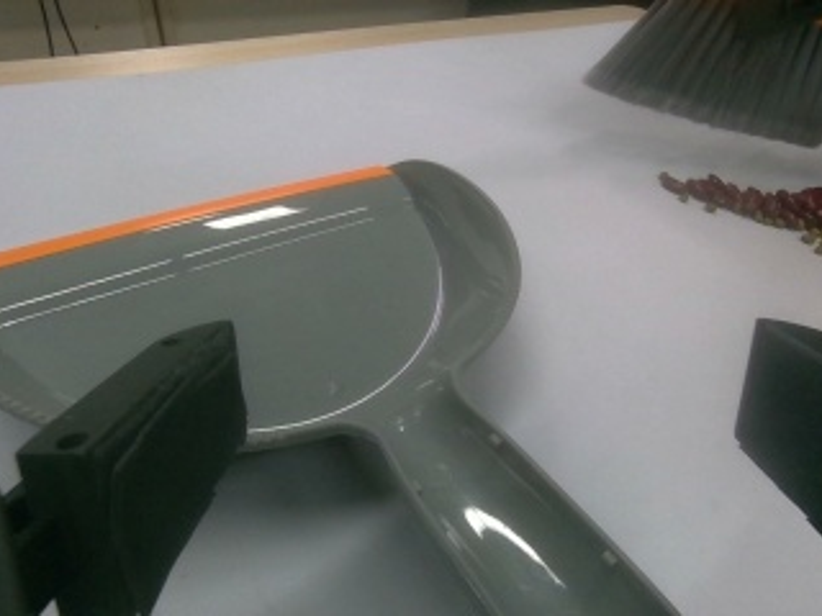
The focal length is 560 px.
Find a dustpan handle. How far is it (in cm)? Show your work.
Location: (540, 565)
Edges: (467, 576), (558, 489)
Span in pixels = √((558 − 467)² + (576 − 489)²) = 126 px
Real span ≈ 2.7 cm
Depth = focal length × real span / span in pixels = 560 × 2.7 / 126 = 12.0 cm
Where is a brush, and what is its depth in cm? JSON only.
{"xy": [728, 62], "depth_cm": 29.0}
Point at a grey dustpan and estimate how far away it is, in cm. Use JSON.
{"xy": [355, 265], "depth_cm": 22.0}
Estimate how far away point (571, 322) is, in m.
0.22
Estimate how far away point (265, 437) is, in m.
0.15
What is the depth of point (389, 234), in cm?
23.6
